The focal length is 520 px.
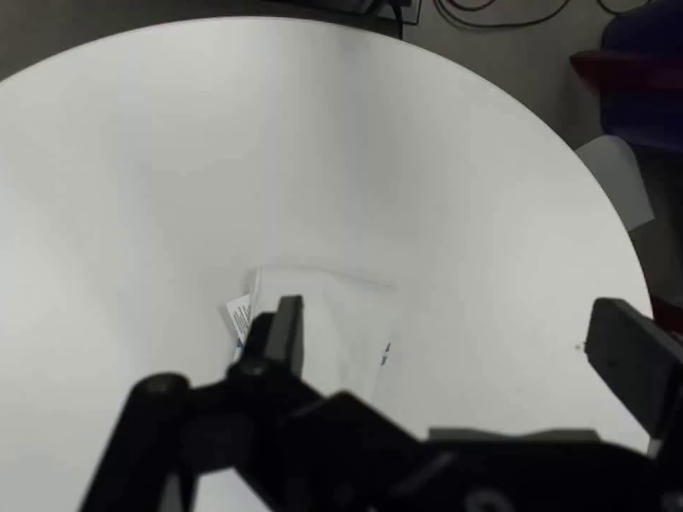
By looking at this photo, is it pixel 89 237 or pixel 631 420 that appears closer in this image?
pixel 89 237

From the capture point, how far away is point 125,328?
0.510m

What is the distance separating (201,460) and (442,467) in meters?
0.056

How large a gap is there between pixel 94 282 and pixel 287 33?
0.955ft

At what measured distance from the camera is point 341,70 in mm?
477

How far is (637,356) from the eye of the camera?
136mm

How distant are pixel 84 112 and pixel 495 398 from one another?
50.5 centimetres

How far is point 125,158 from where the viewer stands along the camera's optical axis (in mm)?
471

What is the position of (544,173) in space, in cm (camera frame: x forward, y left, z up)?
(52.1, -20.3, 8.2)

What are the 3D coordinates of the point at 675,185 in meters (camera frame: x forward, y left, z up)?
(1.497, -0.962, 0.202)

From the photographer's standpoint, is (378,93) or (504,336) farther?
(504,336)

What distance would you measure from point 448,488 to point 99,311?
495 millimetres

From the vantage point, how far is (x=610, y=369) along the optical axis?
0.149 metres

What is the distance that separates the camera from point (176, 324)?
1.692 ft

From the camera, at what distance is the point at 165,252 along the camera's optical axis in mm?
497

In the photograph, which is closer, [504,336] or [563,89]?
[504,336]

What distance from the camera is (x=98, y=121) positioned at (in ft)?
1.512
